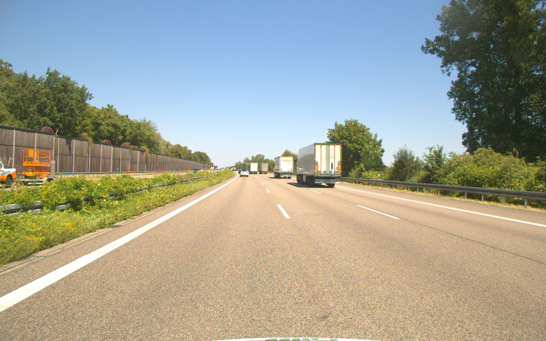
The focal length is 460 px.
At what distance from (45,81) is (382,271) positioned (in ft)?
215

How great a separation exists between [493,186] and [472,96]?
135 feet

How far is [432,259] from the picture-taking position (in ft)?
26.3

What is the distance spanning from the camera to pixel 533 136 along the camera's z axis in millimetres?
49268

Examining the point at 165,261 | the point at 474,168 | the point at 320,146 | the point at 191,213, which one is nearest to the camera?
the point at 165,261

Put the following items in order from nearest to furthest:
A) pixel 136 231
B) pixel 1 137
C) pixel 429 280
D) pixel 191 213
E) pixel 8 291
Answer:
pixel 8 291, pixel 429 280, pixel 136 231, pixel 191 213, pixel 1 137

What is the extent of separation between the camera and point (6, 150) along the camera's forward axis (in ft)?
157

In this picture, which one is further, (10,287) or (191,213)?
(191,213)

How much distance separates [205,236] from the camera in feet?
34.8

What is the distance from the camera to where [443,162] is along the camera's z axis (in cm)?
3880

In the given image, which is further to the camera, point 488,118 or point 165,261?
point 488,118

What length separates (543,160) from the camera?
2277 centimetres

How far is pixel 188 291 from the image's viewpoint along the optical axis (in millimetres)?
5740

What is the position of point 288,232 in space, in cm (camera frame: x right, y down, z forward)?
(28, 152, 1140)

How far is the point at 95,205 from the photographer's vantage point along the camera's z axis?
14.6 m

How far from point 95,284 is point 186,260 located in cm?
186

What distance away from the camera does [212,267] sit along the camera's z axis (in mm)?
7208

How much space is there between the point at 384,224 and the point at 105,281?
902 centimetres

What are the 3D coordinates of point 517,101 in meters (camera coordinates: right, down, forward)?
(27.42, -7.25, 52.54)

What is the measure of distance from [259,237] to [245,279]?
394 cm

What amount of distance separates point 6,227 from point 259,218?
7.51 meters

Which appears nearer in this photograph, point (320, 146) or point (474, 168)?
point (474, 168)

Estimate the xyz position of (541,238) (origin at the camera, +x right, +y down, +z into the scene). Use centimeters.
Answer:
(613, 158, 1068)
